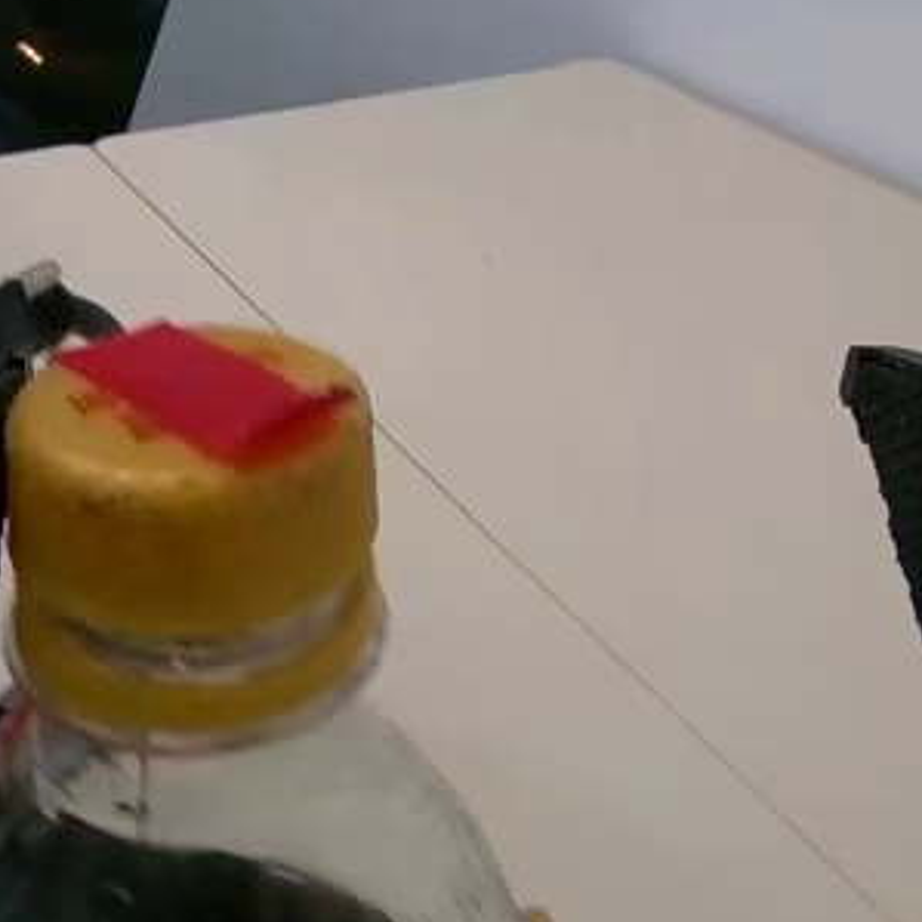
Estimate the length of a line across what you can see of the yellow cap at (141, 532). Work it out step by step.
Actual size ~ 2.7 cm
Edges: (9, 539), (375, 522)
Size in the image = sqrt((375 - 9)**2 + (539 - 522)**2) = 366 px
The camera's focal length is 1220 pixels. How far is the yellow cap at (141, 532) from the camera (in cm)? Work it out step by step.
Depth = focal length * actual size / size in the image = 1220 * 2.7 / 366 = 9.0 cm
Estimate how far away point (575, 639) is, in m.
0.37
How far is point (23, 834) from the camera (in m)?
0.10
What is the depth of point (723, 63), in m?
0.79
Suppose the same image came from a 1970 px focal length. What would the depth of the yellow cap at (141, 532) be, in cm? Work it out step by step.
Depth = focal length * actual size / size in the image = 1970 * 2.7 / 366 = 14.5 cm
